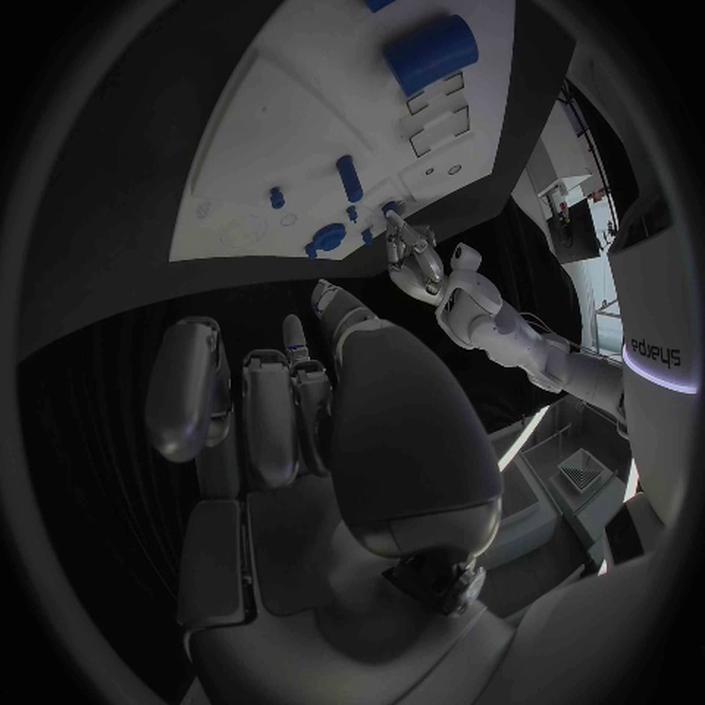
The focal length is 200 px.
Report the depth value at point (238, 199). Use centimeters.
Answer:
Roughly 15 centimeters from the viewpoint.
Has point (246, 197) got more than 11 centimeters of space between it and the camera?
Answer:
Yes
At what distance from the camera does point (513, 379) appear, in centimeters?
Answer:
About 107 centimeters from the camera.
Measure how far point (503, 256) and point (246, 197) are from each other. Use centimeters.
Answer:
That's roughly 163 centimeters.
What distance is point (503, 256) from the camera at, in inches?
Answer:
That's 44 inches.
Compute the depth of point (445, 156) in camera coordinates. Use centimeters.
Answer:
I'd estimate 20 centimeters.
